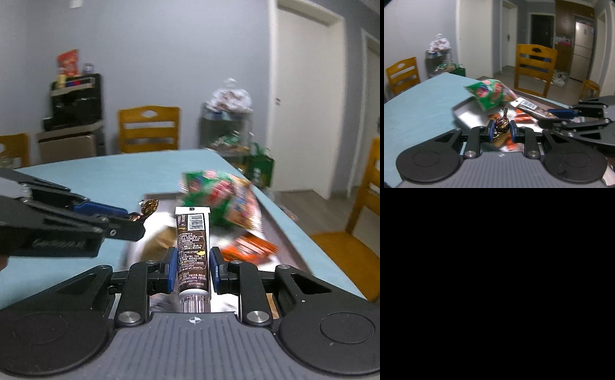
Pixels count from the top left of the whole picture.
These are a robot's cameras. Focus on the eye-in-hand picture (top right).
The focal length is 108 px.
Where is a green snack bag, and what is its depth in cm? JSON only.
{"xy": [491, 94], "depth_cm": 28.2}
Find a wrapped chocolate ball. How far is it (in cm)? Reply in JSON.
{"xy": [501, 126], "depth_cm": 13.9}
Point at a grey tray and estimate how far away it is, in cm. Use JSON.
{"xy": [465, 107], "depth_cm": 30.5}
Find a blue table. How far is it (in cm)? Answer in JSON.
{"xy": [420, 101], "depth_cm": 36.1}
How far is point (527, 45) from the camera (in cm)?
101.6
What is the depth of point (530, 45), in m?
1.003
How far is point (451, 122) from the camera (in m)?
0.276
